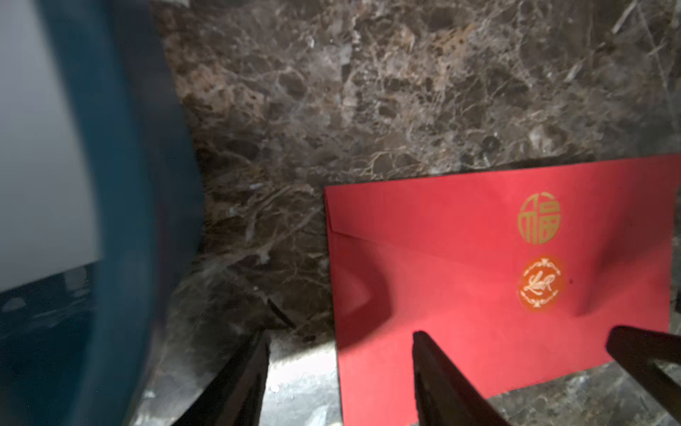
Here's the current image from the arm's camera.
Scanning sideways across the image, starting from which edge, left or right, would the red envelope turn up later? left
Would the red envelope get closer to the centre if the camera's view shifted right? yes
